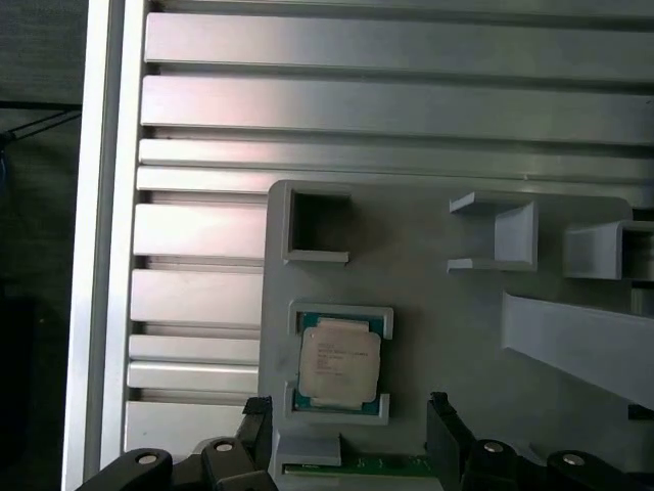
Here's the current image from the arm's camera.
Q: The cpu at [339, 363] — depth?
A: It's about 22.2 centimeters away.
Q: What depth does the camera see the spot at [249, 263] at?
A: About 24.6 centimeters from the camera.
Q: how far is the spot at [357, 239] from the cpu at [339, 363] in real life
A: Estimated: 7.1 centimeters.
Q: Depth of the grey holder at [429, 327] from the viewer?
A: About 23.7 centimeters from the camera.
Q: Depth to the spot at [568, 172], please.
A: Looks like 24.7 centimeters.
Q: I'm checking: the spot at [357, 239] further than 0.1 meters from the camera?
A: Yes.
